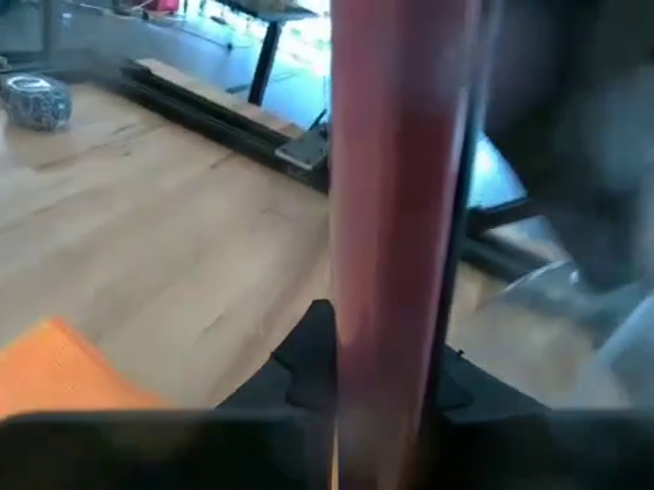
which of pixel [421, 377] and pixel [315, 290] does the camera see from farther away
The farther one is pixel [315, 290].
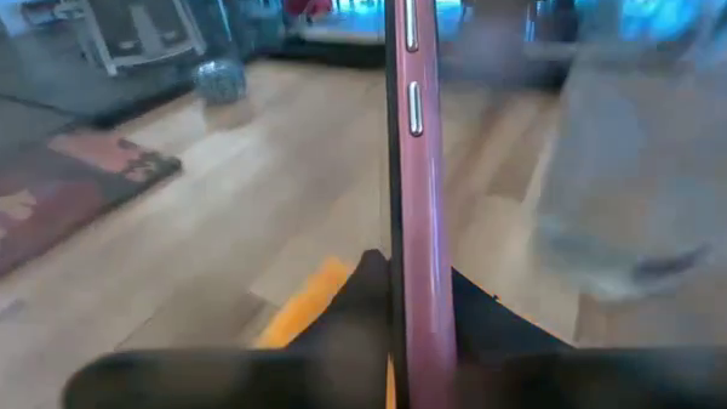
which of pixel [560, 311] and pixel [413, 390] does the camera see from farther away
The farther one is pixel [560, 311].
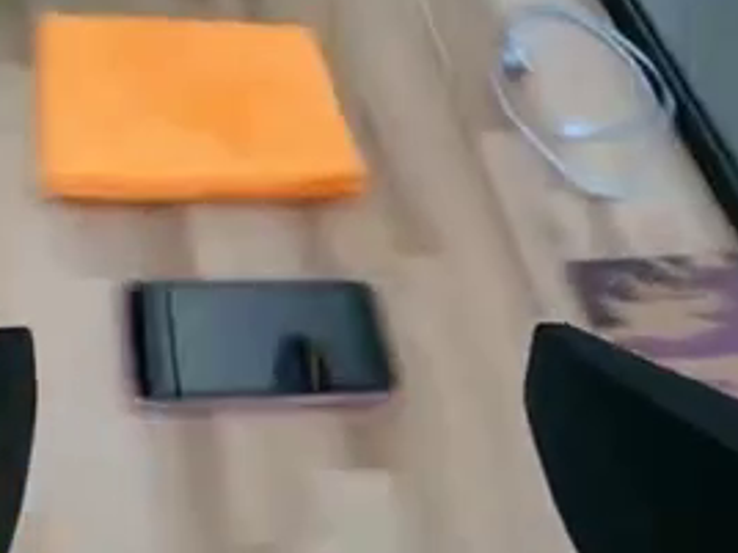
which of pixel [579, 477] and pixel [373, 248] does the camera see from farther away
The farther one is pixel [373, 248].
